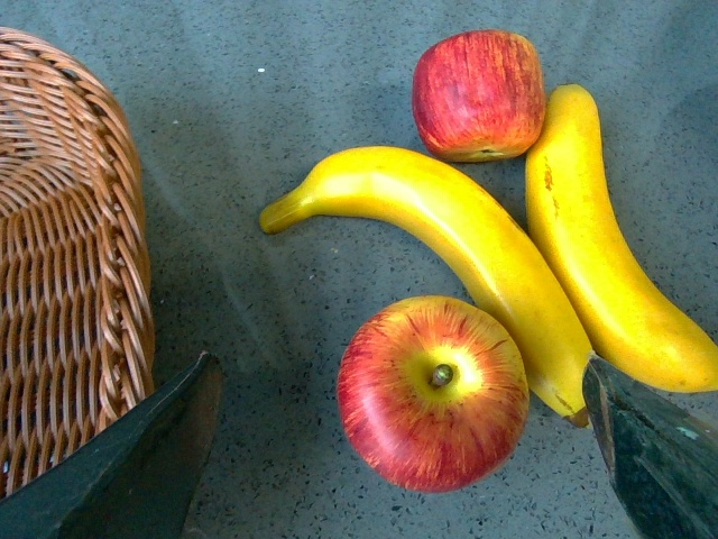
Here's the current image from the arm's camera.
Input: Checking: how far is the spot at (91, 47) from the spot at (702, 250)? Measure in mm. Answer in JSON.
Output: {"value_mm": 419}
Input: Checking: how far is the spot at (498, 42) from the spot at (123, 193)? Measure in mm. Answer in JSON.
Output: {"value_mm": 184}
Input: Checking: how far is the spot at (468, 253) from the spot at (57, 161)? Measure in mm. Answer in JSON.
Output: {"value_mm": 233}
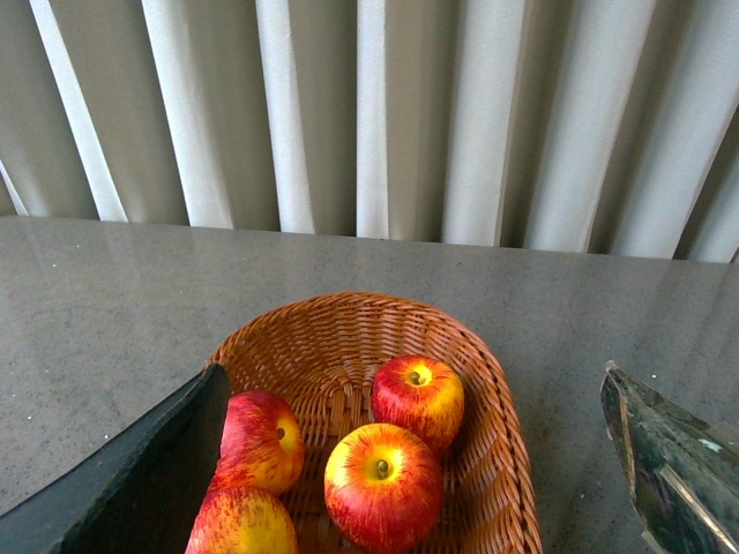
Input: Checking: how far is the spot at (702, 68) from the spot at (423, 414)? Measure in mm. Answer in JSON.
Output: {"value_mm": 532}
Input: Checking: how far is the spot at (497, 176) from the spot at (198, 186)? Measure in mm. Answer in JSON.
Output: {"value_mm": 428}
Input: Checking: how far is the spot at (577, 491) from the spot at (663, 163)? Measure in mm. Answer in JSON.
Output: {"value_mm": 466}
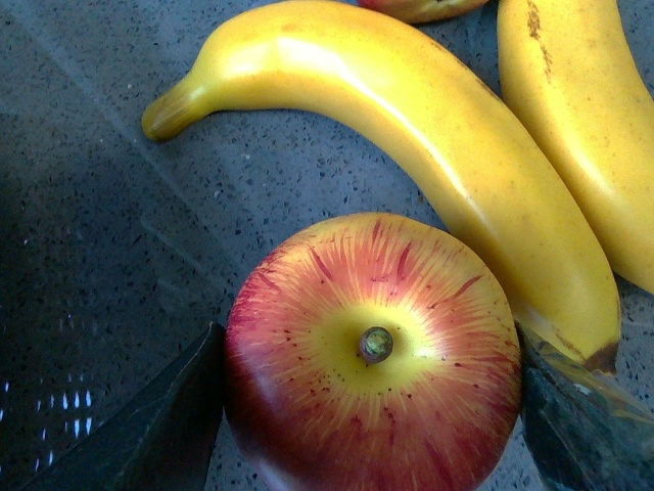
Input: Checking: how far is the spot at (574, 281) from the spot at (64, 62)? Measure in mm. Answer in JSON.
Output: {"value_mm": 228}
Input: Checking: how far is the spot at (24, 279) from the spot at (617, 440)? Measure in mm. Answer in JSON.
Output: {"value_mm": 189}
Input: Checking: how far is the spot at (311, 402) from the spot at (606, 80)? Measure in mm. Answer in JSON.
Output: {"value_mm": 136}
